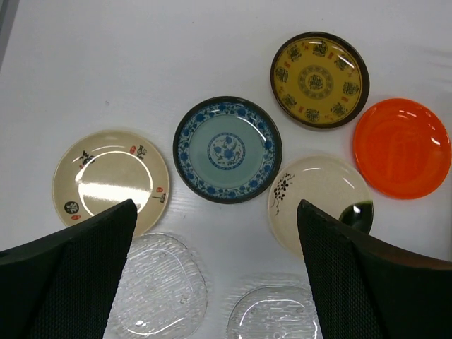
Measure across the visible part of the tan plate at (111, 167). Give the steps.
Real span ~ 15.3 cm
Edge pixels: (55, 172), (168, 189)
Span in pixels = sqrt((168 - 55)**2 + (189 - 172)**2) = 114 px
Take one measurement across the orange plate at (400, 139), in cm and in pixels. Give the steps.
Real span ~ 15.1 cm
Edge pixels: (402, 99), (402, 198)
Span in pixels = 198 - 99 = 99 px
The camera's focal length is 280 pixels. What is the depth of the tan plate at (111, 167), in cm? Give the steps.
Distance from the camera = focal length * real span / span in pixels = 280 * 15.3 / 114 = 37.6 cm
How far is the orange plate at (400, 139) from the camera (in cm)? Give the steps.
Distance from the camera = focal length * real span / span in pixels = 280 * 15.1 / 99 = 42.7 cm
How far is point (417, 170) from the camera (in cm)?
41.1
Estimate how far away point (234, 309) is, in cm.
37.0
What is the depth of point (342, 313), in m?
0.089
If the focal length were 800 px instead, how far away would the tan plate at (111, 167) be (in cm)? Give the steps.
Distance from the camera = focal length * real span / span in pixels = 800 * 15.3 / 114 = 107.4 cm
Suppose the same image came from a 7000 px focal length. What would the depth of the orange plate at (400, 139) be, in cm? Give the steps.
Distance from the camera = focal length * real span / span in pixels = 7000 * 15.1 / 99 = 1067.7 cm
